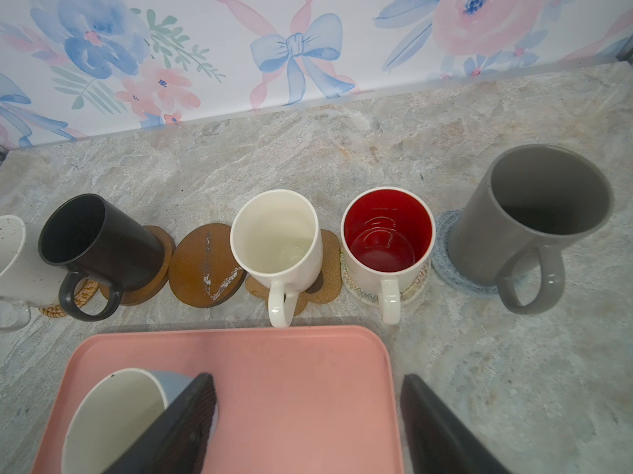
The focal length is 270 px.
Which one is more in the foreground, the surface at (244, 68) or the surface at (431, 282)? Tell me briefly.
The surface at (431, 282), by the look of it.
Between the surface at (548, 196) and the surface at (505, 69), which is further from where the shot was taken? Tell me briefly.
The surface at (505, 69), it's more distant.
What's the depth to the surface at (145, 32)? Tell me briefly.
Maybe 39.1 centimetres.
The surface at (431, 282) and the surface at (593, 459): distance? Tell me briefly.
About 18.3 centimetres, straight-line.
What's the z-distance of the surface at (256, 276) from the camera? Tell me briefly.
Roughly 24.0 centimetres.
What's the straight distance from the surface at (505, 69) over to the surface at (548, 196)? Tell me briefly.
It comes to 32.1 centimetres.
Would the surface at (593, 459) be more than 50 centimetres from the camera in this shot? (Y/N)
N
